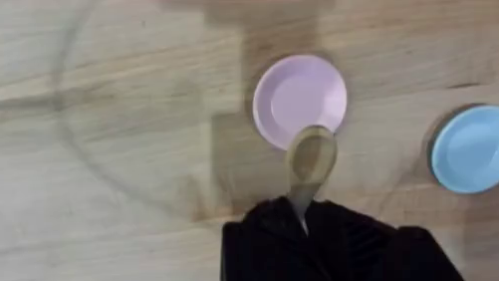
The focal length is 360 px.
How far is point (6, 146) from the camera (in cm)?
32.3
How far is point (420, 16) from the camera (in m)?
0.296
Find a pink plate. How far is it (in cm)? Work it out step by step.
Location: (300, 94)
Opposite edges: (253, 116), (343, 80)
Span in pixels = √((343 − 253)² + (116 − 80)²) = 97 px
Real span ≈ 8.0 cm
Depth = focal length × real span / span in pixels = 360 × 8.0 / 97 = 29.7 cm
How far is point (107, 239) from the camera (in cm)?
35.6
